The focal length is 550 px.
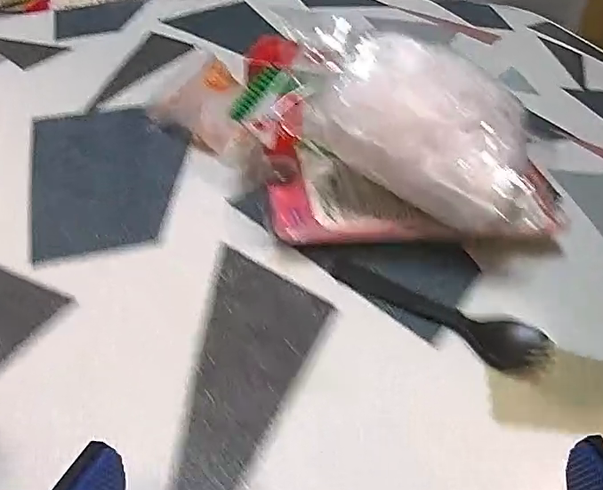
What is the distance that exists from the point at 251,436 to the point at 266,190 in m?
0.128

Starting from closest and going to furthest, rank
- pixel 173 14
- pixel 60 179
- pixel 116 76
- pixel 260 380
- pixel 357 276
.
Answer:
pixel 260 380 < pixel 357 276 < pixel 60 179 < pixel 116 76 < pixel 173 14

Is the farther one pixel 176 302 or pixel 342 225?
pixel 342 225

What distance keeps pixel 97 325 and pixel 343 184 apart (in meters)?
0.139

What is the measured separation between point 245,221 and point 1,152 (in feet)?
0.549

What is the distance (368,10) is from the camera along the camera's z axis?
57.2 cm

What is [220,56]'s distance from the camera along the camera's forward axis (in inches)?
16.79

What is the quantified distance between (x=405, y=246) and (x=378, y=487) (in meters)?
0.128

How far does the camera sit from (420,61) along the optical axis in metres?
0.240

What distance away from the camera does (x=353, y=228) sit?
0.253m

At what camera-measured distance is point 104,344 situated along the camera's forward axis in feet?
0.673

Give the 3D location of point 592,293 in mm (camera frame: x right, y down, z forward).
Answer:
(152, 23, 257)

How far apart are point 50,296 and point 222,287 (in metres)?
0.077

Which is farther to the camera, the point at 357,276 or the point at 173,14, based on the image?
the point at 173,14

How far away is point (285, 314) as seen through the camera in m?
0.227

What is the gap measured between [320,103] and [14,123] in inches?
8.67

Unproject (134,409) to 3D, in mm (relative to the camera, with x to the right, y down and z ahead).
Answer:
(-61, 58, 185)

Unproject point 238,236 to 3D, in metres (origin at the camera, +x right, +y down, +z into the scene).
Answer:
(-0.030, -0.004, 0.260)

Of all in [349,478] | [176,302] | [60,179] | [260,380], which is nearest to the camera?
[349,478]

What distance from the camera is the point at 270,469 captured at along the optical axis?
0.174m

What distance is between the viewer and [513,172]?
9.52 inches

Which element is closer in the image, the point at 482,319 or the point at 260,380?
the point at 260,380

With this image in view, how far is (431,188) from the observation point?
0.235 m
